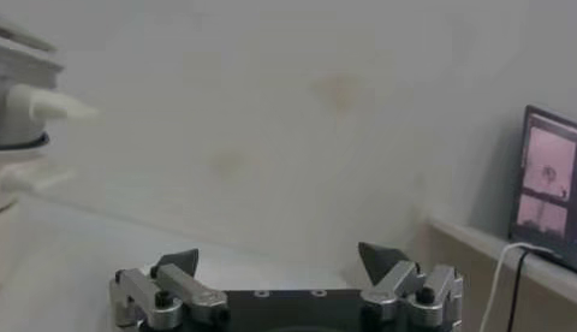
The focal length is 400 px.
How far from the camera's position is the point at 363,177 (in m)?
0.763

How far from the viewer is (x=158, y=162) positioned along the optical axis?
670 mm

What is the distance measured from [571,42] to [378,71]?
42.2cm

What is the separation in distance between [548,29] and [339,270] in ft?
2.076

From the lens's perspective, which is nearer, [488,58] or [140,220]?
[140,220]

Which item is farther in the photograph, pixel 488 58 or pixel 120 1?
pixel 488 58

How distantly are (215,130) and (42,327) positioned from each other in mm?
419

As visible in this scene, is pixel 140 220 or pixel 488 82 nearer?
pixel 140 220

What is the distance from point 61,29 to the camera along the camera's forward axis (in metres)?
0.607

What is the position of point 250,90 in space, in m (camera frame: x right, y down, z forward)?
(-0.068, -0.132, 0.692)

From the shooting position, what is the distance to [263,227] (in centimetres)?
72.8

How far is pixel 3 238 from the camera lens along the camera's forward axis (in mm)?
321

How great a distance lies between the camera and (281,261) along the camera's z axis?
733mm

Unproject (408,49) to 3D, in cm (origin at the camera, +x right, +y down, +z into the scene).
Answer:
(22.2, -21.6, 75.2)

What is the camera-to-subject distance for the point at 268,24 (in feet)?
2.250

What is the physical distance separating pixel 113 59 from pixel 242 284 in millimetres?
415

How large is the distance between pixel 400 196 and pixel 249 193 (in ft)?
0.977

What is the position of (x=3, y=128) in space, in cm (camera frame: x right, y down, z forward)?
(-21.1, -2.8, 27.6)

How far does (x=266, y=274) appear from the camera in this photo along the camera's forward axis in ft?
2.063

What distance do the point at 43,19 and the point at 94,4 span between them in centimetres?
8.2

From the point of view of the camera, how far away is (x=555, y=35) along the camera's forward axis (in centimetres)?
81.9
